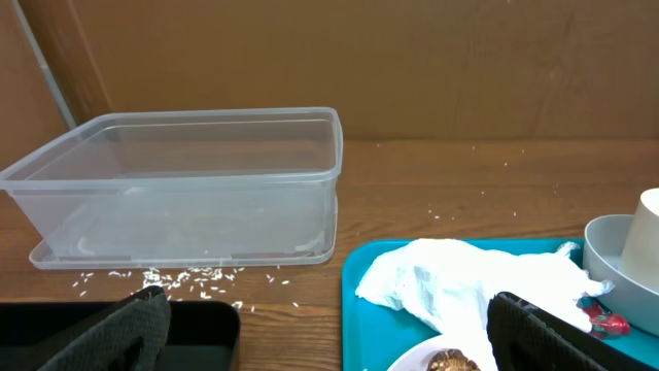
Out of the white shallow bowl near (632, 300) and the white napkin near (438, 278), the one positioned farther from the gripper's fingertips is the white shallow bowl.
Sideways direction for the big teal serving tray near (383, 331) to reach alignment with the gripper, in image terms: left.
